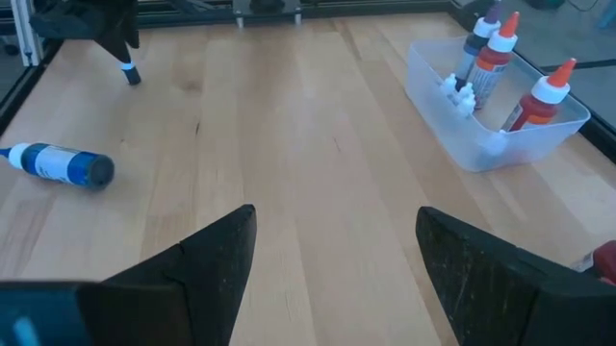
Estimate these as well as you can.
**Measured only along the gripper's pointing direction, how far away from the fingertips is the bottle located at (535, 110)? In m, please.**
0.221 meters.

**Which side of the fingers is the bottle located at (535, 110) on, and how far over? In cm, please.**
22.3 centimeters to the right.

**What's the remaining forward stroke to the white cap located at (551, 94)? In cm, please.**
21.3 centimeters.

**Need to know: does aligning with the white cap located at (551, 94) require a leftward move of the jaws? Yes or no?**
No.

